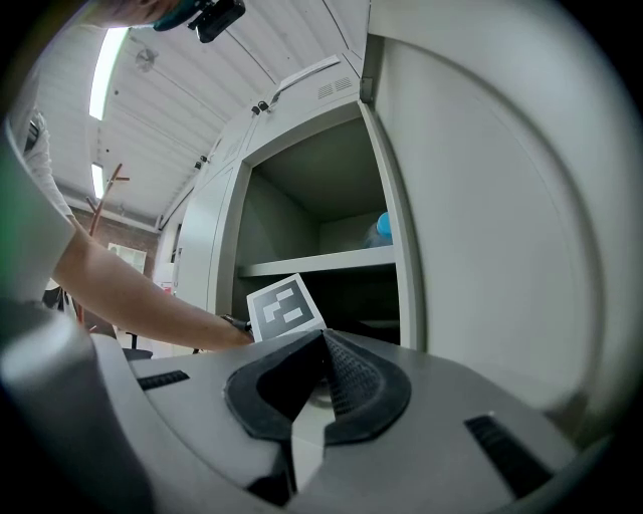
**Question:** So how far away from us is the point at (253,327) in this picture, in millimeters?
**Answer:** 128

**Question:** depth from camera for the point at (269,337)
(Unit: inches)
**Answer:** 4.8

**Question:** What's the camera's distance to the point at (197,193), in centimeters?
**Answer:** 36.8

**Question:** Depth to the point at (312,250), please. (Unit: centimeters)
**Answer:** 54.4

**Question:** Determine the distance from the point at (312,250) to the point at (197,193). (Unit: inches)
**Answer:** 16.8

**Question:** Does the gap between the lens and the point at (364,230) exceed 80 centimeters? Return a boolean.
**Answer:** False

